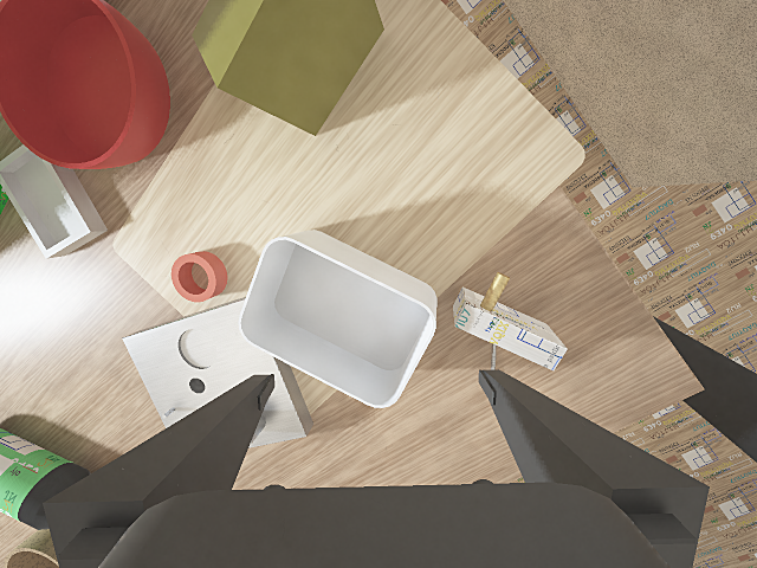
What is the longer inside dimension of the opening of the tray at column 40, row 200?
approximately 85mm

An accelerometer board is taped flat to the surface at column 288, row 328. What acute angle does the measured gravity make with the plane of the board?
approximately 1°

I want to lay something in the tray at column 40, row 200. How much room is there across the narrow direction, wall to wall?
approximately 53mm

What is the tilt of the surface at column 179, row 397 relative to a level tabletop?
approximately 0°

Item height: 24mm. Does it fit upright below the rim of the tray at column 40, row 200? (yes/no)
no

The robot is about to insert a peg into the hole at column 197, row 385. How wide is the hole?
approximately 18mm

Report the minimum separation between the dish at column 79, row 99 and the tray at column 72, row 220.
approximately 12mm

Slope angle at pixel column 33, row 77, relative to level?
approximately 78°

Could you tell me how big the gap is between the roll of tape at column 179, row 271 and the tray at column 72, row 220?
approximately 91mm

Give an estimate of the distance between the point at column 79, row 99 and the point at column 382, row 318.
approximately 348mm

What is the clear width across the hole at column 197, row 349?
approximately 43mm

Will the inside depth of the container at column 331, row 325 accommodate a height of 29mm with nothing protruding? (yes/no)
yes

